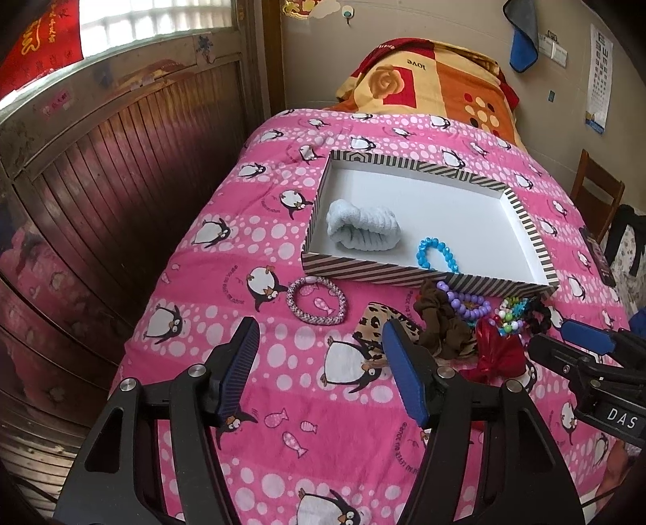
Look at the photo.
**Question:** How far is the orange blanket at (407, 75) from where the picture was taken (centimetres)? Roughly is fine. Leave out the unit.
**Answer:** 51

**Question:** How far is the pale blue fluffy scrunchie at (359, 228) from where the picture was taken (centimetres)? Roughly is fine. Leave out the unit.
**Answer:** 27

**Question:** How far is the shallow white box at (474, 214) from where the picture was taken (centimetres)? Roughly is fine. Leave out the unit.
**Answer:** 33

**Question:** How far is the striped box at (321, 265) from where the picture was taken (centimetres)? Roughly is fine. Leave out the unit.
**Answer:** 24

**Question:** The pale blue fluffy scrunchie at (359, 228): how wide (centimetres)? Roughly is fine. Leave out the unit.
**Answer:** 5

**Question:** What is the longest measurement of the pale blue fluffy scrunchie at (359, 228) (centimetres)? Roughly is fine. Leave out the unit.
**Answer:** 8

